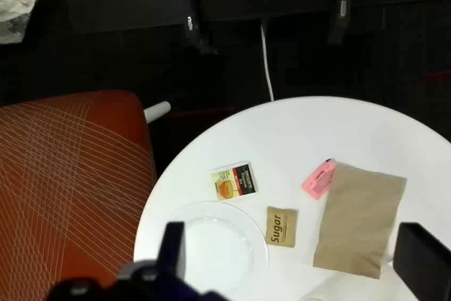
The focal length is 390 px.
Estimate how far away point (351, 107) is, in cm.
57.9
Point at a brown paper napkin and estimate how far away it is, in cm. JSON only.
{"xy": [365, 193], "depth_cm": 60.3}
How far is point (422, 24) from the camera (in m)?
1.195
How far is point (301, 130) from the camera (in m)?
0.595
